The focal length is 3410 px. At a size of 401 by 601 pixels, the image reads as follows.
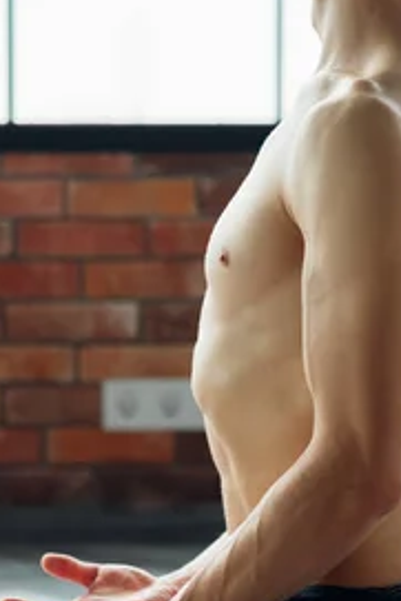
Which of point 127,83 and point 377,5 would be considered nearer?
point 377,5

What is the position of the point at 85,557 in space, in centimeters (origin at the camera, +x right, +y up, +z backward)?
(-23, -52, -687)

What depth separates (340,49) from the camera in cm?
350

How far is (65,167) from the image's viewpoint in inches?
292

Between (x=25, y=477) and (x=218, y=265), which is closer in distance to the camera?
(x=218, y=265)

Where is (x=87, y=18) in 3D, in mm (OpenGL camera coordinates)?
(-249, 619, -7500)

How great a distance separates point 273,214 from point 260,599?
1.32 feet

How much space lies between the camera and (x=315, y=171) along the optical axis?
3.27 m

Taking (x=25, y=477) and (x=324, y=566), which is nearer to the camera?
(x=324, y=566)

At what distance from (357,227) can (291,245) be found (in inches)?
8.8

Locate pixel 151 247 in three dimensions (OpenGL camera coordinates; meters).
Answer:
(-0.11, 0.12, -7.45)

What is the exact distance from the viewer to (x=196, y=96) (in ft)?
24.8

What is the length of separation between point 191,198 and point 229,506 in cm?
392

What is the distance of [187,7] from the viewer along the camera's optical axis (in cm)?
754

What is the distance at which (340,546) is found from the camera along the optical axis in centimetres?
326

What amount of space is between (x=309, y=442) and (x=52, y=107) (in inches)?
163

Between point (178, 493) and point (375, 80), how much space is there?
13.8ft

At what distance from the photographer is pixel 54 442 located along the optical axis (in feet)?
24.5

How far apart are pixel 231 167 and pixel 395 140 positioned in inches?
166

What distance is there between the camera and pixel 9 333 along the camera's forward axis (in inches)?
292

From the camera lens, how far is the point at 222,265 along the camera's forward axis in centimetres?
351
